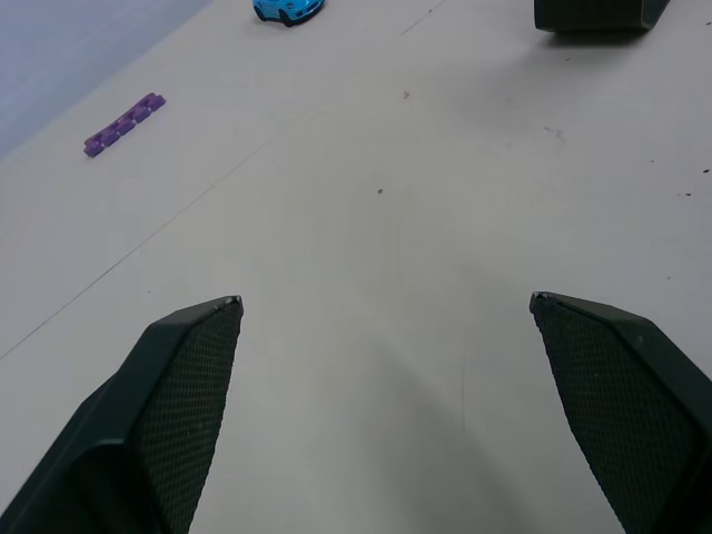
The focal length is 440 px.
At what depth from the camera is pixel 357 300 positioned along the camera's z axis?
0.20 metres

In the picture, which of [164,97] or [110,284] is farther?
[164,97]

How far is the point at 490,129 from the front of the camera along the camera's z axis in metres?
0.22

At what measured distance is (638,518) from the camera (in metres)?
0.07

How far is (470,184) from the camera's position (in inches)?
8.22

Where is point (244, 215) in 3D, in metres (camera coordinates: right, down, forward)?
(-0.066, -0.031, 0.273)

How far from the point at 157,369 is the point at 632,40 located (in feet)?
0.88

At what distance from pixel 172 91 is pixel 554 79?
0.42 m

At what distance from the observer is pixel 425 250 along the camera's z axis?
0.20 metres

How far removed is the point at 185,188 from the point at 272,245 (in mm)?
126

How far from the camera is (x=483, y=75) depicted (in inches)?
10.01

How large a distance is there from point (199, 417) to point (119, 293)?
0.24 meters

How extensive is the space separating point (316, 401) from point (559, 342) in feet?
0.35

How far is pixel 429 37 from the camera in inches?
12.35

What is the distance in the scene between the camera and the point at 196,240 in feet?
0.91

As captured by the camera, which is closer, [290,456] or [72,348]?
[290,456]

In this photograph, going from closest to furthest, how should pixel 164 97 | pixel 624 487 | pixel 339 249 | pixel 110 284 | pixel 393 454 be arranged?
pixel 624 487 → pixel 393 454 → pixel 339 249 → pixel 110 284 → pixel 164 97

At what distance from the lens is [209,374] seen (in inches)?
3.21

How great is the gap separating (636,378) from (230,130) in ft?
1.15

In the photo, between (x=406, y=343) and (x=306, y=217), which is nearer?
(x=406, y=343)

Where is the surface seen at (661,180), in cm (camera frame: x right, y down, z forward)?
(12.5, -3.4, 17.0)

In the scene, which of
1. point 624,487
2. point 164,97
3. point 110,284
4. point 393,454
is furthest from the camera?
point 164,97

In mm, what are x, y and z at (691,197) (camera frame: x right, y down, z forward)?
(130, -26, 160)
